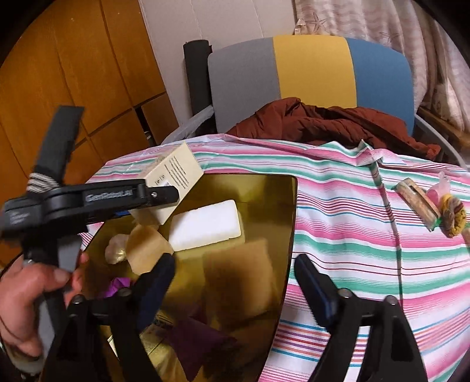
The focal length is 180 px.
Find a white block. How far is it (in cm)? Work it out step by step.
Position in the image: (206, 229)
Opposite edges: (168, 235), (239, 217)
Span in the image = √((239 - 168)² + (235 - 217)²) = 73 px
Real span ≈ 9.5 cm
Depth = focal length × real span / span in the image = 180 × 9.5 / 73 = 23.4 cm
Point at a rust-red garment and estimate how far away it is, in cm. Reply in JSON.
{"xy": [323, 120], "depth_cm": 39.7}
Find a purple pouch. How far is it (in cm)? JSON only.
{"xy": [200, 338], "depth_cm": 12.0}
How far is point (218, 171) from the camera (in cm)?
33.7
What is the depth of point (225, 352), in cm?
11.3
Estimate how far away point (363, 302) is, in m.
0.06
